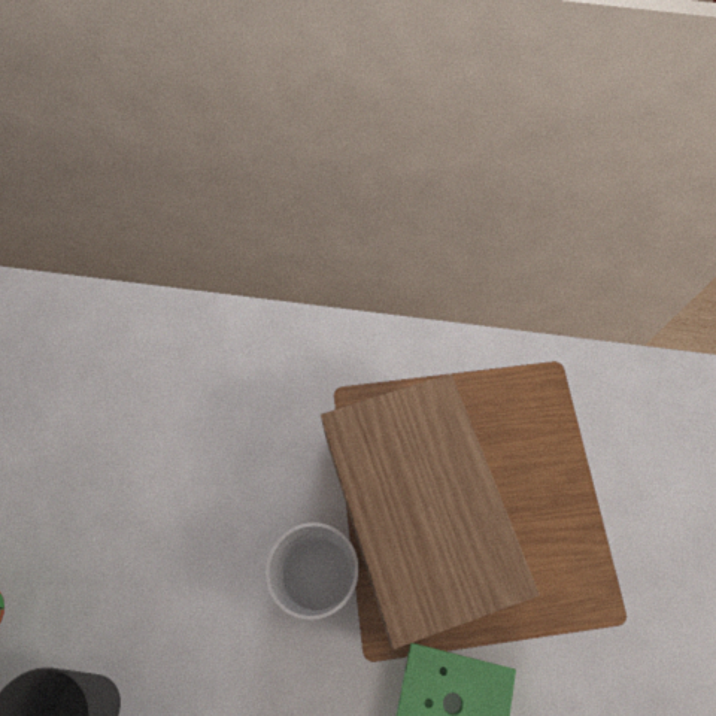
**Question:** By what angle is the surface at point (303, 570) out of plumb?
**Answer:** Roughly 90°

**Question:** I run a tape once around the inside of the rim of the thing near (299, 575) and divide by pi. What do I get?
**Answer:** Roughly 7.4 centimetres

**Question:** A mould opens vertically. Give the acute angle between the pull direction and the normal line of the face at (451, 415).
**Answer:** Roughly 0°

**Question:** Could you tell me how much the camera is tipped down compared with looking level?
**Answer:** Roughly 68°

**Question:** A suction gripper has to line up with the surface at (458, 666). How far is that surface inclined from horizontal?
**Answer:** Roughly 0°

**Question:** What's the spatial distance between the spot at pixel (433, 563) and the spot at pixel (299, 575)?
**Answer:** Roughly 14.7 centimetres

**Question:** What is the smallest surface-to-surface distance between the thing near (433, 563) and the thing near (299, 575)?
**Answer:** Roughly 0.6 centimetres

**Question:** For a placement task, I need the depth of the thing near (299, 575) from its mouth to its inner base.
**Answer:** Roughly 6.3 centimetres

